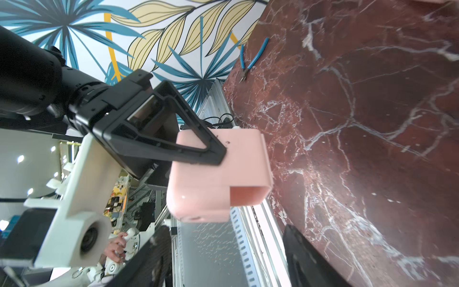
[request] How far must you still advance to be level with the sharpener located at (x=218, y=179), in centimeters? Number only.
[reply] 3.1
